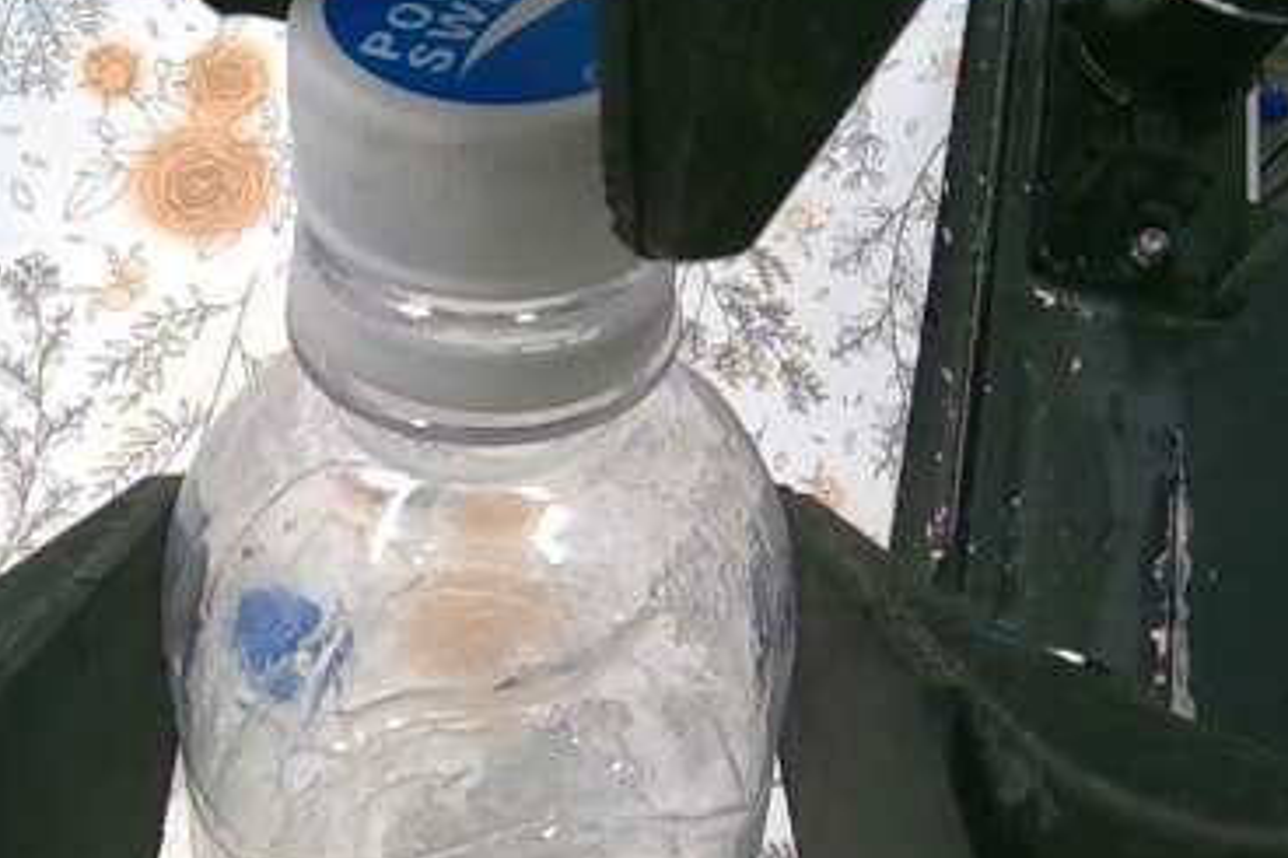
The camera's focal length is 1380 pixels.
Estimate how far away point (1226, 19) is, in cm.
42.9
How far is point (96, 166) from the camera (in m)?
0.45
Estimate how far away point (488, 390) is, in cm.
10.2
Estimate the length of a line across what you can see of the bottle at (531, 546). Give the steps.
True span ≈ 5.7 cm
Opposite edges: (169, 546), (785, 546)
Span in the image = 785 − 169 = 616 px
